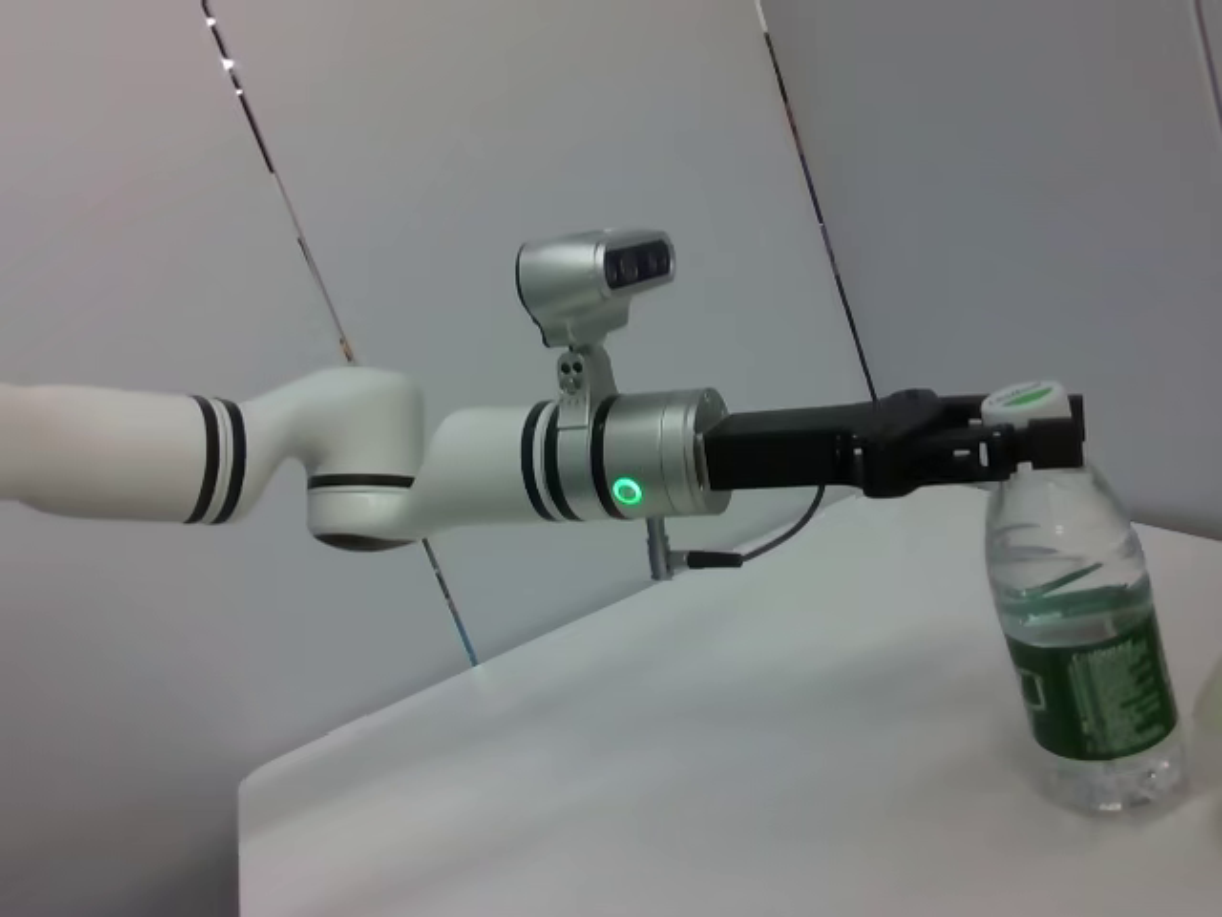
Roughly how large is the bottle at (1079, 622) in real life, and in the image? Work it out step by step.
Actual size ~ 14.6 cm
Edges: (1042, 470), (1126, 808)
Size in the image = sqrt((1126 - 1042)**2 + (808 - 470)**2) = 348 px
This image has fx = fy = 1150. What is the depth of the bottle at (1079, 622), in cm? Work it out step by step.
Distance = focal length * actual size / size in the image = 1150 * 14.6 / 348 = 48.2 cm
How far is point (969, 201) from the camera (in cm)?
78.2
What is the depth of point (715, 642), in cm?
79.4
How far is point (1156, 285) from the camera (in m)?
0.669
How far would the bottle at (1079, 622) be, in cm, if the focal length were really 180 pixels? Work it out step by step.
Distance = focal length * actual size / size in the image = 180 * 14.6 / 348 = 7.6 cm
